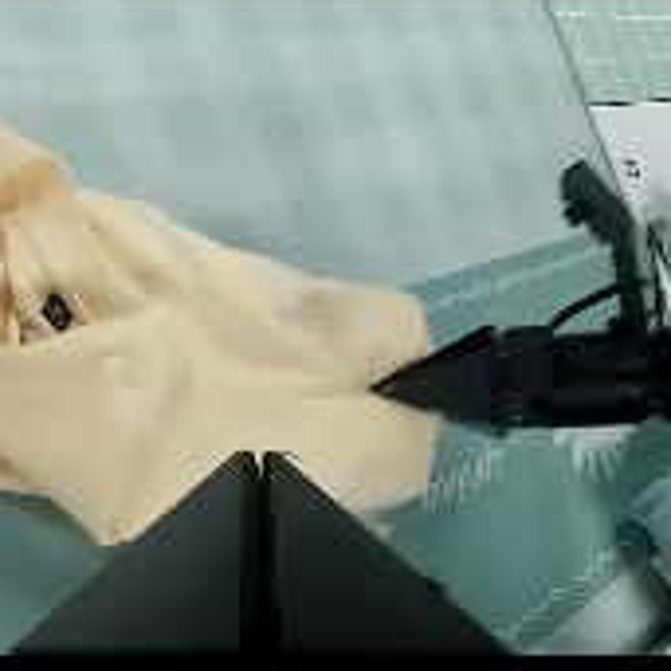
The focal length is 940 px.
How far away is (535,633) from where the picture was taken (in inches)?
26.24

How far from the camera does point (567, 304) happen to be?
80.3cm

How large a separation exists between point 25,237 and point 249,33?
26.5 cm

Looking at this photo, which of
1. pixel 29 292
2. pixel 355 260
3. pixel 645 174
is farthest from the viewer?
pixel 645 174

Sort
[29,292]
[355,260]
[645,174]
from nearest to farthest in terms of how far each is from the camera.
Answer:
[29,292] < [355,260] < [645,174]

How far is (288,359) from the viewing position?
0.507 m

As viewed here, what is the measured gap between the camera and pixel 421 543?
0.617 metres

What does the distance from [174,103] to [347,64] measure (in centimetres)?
16.6

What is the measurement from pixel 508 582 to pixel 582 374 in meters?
0.235

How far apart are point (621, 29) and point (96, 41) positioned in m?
0.640

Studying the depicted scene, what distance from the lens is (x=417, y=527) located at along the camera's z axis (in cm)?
61.9

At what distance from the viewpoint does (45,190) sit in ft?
1.445

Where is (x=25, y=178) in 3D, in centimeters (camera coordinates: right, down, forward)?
(-14.6, -7.4, 43.6)

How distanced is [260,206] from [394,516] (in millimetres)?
216

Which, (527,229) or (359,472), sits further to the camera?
(527,229)

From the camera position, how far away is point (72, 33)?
53.3 cm

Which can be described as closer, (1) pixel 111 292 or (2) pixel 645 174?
(1) pixel 111 292

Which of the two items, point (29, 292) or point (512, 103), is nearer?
point (29, 292)

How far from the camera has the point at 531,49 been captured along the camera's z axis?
33.91 inches

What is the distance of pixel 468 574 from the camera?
0.638 metres

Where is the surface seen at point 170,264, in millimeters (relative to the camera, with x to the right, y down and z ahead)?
(-84, -36, 478)

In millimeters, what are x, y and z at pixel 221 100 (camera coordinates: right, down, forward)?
(-72, -150, 596)

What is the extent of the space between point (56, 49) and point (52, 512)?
0.848ft
